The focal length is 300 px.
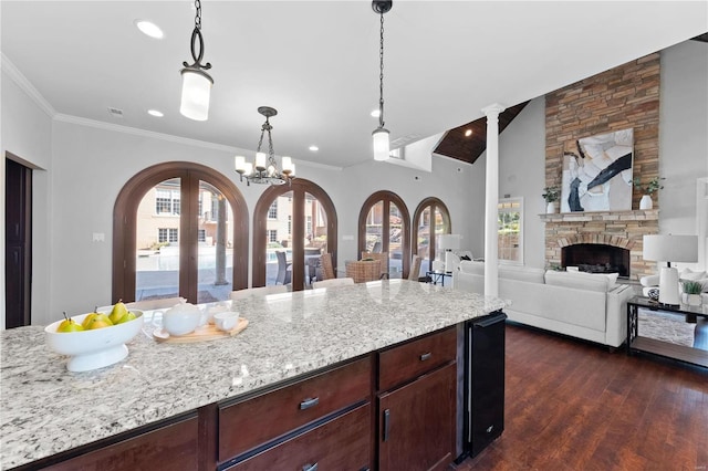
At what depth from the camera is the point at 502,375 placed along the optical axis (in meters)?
1.91

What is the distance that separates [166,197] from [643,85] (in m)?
9.17

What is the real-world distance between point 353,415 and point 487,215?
8.62 ft

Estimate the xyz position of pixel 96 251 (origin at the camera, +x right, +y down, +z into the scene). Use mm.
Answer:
(-3293, 205, 3822)

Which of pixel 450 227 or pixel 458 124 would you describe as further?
pixel 450 227

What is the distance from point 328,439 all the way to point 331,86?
2690 mm

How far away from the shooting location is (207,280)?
4680 millimetres

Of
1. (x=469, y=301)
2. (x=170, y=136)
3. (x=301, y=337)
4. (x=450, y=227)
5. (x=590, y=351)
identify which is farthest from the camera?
(x=450, y=227)

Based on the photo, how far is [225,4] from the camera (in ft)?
5.80

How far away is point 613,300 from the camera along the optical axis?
320 centimetres

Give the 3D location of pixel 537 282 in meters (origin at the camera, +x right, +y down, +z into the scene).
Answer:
(2.38, 0.61, 3.88)

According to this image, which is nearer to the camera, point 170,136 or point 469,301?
point 469,301

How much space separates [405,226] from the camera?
293 inches

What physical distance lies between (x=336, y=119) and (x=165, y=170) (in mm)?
2618

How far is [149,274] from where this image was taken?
13.9 feet

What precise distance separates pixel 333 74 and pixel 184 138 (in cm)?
294

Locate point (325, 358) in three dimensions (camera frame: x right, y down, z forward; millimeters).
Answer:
(-102, 447, 1081)

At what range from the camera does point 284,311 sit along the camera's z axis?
65.3 inches

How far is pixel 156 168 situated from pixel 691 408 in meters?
6.12

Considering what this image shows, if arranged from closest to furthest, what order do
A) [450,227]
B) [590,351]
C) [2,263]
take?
[2,263] → [590,351] → [450,227]

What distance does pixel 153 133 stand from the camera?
411 cm

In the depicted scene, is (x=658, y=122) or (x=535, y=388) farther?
(x=658, y=122)

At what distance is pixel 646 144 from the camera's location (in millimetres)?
6082
